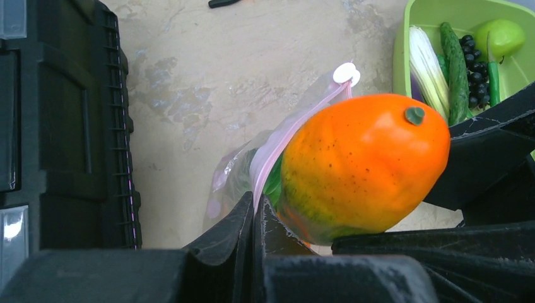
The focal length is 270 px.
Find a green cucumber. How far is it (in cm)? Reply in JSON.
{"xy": [459, 91], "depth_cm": 45.7}
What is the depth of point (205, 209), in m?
0.42
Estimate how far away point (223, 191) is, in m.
0.43
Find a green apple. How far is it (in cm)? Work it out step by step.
Location: (508, 36)
Edges: (491, 21), (508, 56)
Size in pixels = √((508 − 491)² + (56 − 21)²) = 39 px
Physical size ≈ 7.2 cm
Distance from the camera = focal length × physical size ÷ size in pixels = 270 × 7.2 ÷ 39 = 49.8 cm
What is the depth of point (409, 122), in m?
0.10
